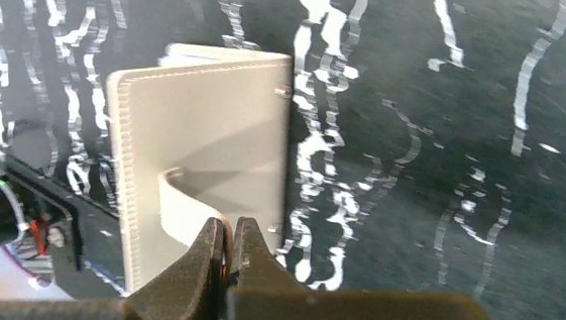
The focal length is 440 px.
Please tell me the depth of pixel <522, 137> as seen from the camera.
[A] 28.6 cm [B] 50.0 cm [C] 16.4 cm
C
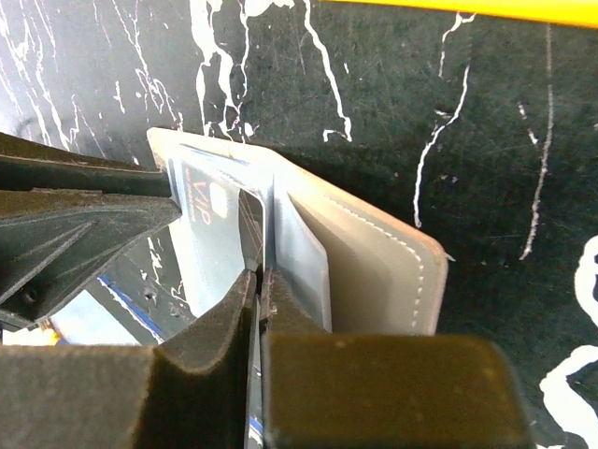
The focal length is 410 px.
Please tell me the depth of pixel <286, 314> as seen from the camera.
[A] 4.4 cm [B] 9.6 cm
B
